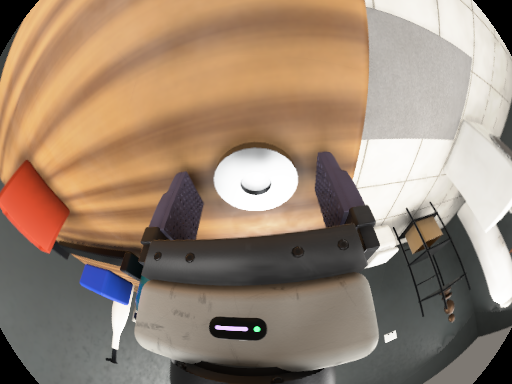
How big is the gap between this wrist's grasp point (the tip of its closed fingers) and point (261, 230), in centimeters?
8.2

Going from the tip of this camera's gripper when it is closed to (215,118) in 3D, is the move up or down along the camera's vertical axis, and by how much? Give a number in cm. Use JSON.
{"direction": "up", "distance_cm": 3.8}

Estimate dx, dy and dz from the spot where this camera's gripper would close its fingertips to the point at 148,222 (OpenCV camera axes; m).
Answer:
(-0.132, 0.047, 0.055)

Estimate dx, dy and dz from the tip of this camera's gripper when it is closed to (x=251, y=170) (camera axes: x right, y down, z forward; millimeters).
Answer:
(-1, -6, -8)

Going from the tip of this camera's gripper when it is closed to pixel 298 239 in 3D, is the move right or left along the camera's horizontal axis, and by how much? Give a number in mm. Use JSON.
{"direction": "right", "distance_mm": 18}

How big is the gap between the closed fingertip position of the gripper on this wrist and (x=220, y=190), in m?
0.03

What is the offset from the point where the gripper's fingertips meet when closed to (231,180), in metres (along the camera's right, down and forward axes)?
(-0.016, 0.000, -0.002)

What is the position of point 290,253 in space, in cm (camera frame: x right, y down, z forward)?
(1.3, 2.2, 6.0)

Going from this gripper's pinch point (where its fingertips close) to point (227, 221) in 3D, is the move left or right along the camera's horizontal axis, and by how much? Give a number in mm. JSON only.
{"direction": "left", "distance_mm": 28}

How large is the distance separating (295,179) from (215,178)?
0.197 ft

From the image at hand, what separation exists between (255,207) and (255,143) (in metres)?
0.06

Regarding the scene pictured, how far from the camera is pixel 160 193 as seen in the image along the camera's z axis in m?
0.15

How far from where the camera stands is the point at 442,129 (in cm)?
78.9

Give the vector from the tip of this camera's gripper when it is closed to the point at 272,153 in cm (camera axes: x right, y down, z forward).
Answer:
(1.3, -1.7, -1.9)

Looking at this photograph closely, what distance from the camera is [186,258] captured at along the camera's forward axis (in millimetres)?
65

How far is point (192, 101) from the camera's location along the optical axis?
9.3cm

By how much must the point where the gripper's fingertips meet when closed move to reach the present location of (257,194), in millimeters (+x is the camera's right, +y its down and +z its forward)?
(3, 11, 10)

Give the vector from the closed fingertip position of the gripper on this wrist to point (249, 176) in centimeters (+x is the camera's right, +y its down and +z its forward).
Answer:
(-0.3, -0.3, 0.2)

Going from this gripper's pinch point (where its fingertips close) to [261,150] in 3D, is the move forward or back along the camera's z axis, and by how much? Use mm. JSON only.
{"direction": "back", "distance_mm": 20}

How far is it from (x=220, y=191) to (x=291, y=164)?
5.9cm
